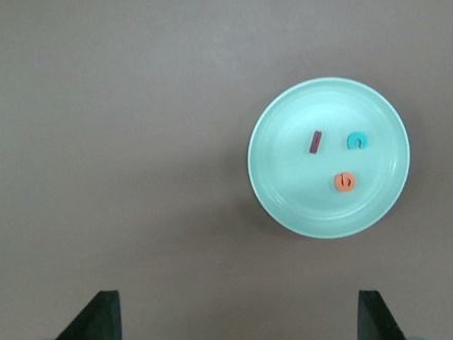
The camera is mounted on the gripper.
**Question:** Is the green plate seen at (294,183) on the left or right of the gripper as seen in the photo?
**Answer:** right

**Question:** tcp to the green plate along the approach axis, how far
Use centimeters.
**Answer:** 34.1 cm

